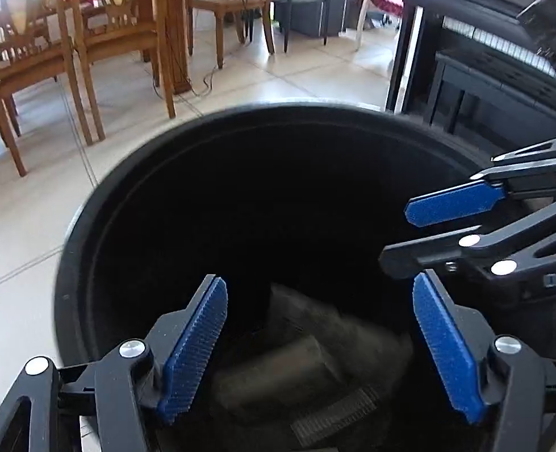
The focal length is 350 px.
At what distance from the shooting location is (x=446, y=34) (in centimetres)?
129.2

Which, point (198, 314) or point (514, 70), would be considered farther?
point (514, 70)

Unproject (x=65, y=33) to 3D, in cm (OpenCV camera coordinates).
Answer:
(-91.7, -75.3, 109.3)

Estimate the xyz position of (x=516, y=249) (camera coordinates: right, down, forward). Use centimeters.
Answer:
(9.3, 1.2, 11.5)

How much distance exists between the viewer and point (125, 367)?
7.3cm

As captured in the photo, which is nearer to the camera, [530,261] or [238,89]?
[530,261]

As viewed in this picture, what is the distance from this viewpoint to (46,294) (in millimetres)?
928

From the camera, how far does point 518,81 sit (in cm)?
102.1

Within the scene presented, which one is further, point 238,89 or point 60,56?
point 238,89

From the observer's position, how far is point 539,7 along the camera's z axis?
0.300 feet

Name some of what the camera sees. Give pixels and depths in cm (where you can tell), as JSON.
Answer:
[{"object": "black round trash bin", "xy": [112, 175]}, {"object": "black piano", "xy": [493, 62], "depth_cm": 113.4}, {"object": "milk carton", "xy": [283, 372]}]

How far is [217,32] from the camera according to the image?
6.641 ft

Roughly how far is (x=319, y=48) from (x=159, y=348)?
2815mm

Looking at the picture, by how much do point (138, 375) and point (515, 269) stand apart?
0.391ft

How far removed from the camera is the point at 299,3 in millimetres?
2405

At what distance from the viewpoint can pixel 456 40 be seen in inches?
49.76

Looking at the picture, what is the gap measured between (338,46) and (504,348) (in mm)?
2935

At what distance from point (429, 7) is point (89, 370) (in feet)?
5.043
